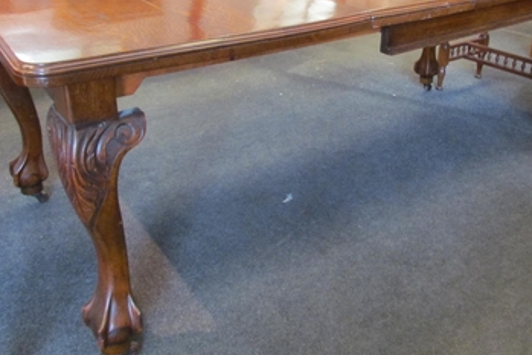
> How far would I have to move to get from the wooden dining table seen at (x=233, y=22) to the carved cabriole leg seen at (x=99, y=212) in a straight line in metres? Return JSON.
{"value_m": 0.60}
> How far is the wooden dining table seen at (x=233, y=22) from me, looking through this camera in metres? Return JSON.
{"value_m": 1.94}
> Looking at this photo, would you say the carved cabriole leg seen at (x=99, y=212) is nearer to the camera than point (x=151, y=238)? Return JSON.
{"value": true}
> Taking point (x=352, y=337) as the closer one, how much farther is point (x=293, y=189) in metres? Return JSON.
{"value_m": 0.58}
